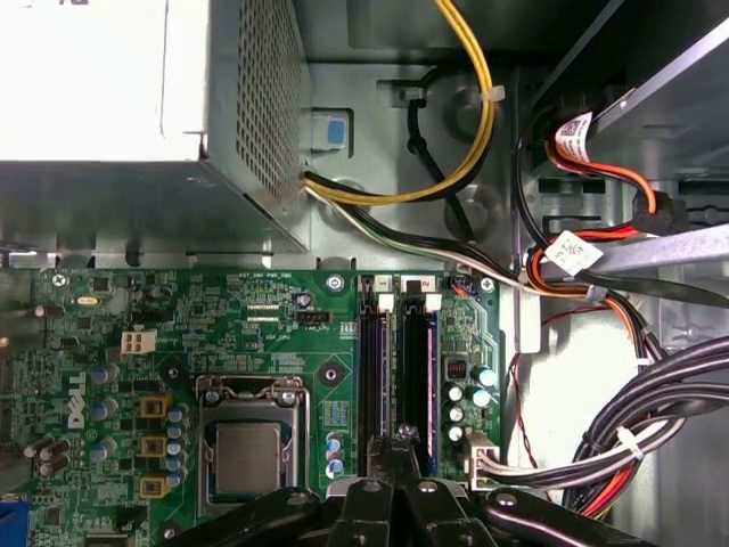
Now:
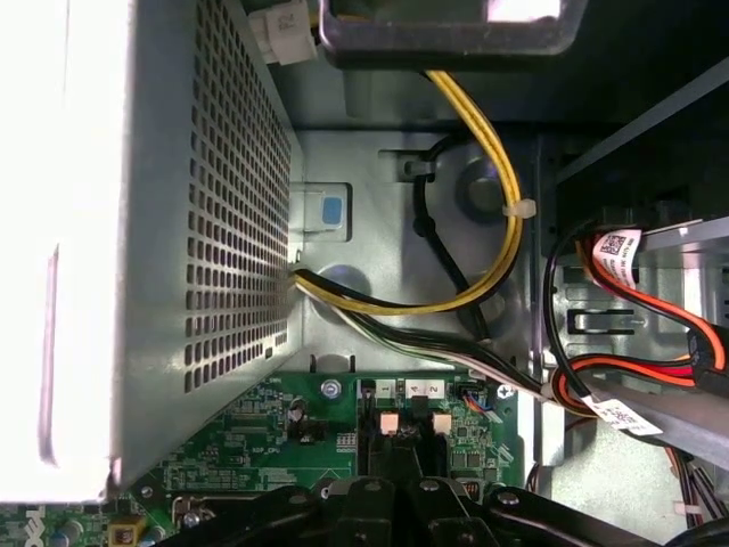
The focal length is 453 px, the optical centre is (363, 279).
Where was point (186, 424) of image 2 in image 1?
[237, 174]
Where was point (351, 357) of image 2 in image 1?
[352, 259]
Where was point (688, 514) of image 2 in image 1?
[639, 366]
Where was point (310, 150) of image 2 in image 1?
[317, 80]
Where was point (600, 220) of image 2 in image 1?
[559, 105]
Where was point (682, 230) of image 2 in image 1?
[622, 103]
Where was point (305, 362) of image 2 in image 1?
[312, 263]
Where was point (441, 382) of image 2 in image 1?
[432, 277]
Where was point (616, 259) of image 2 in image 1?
[573, 139]
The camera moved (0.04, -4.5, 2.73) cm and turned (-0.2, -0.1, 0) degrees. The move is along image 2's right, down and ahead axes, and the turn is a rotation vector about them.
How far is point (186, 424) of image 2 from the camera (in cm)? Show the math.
Match in image 1: (237, 174)
Lens distortion: small
Corrected for the turn = (237, 174) rotated by (0.2, 0.1, 0) degrees = (238, 172)
Shift in y = 172 − 424 = -252 px
Pixels from centre = 172 − 279 = -107 px
Depth = (focal length × move down − pixels from centre × move ahead) ÷ shift = (453 × (-4.5) − (-107) × 2.73) ÷ (-252) = (-2038.5 − (-292.11)) ÷ (-252) = -1746.39 ÷ (-252) = 6.9 cm
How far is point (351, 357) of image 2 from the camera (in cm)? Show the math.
Match in image 1: (352, 259)
Lens distortion: small
Corrected for the turn = (352, 259) rotated by (0.2, 0.1, 0) degrees = (353, 257)
Shift in y = 257 − 357 = -100 px
Pixels from centre = 257 − 279 = -22 px
Depth = (focal length × move down − pixels from centre × move ahead) ÷ shift = (453 × (-4.5) − (-22) × 2.73) ÷ (-100) = (-2038.5 − (-60.06)) ÷ (-100) = -1978.44 ÷ (-100) = 19.8 cm
